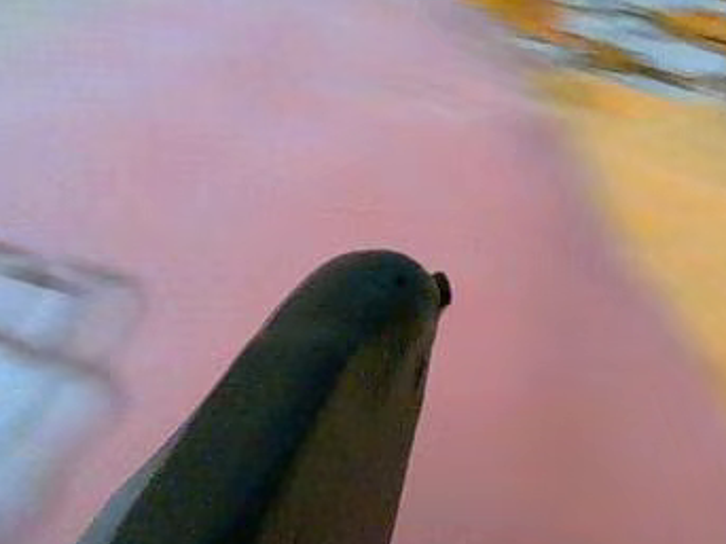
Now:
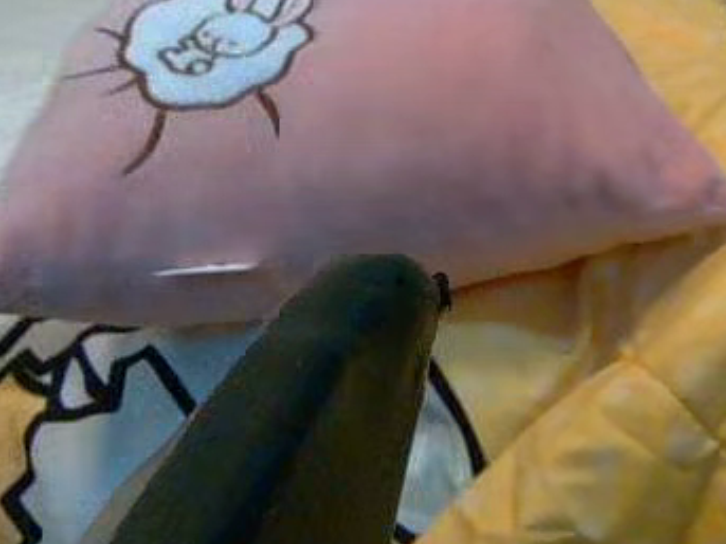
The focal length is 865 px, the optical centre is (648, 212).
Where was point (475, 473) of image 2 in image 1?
out of view
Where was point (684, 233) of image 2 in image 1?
out of view
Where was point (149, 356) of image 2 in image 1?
out of view
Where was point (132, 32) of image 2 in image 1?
out of view
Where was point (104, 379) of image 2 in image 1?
out of view
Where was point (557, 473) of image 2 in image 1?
out of view
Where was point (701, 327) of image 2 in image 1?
out of view
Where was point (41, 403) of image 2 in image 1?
out of view
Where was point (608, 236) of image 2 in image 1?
out of view
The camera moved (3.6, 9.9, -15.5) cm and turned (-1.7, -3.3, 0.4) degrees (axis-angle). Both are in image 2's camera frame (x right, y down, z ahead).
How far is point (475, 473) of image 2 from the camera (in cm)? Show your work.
Match in image 1: out of view, so can't triangulate
Depth by eye ≈ 32.2 cm
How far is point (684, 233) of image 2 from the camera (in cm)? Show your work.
Match in image 1: out of view, so can't triangulate
Depth by eye ≈ 34.3 cm
